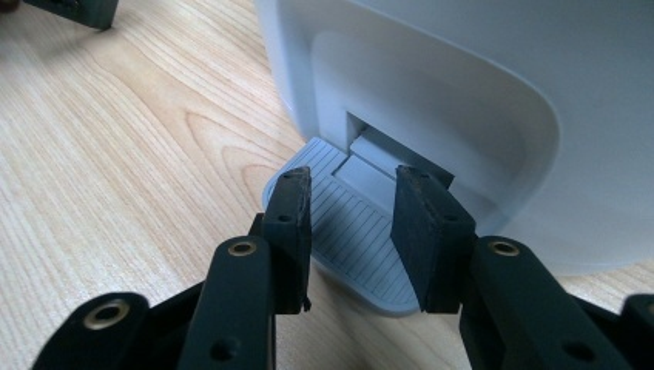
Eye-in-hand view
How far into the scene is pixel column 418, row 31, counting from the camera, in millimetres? 66 mm.
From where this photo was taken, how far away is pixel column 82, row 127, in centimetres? 15.9 cm.
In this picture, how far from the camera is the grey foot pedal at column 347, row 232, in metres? 0.101 m.
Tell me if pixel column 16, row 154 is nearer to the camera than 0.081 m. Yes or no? No.
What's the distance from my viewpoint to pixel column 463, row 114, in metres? 0.076 m.
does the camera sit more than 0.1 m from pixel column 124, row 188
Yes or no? Yes.
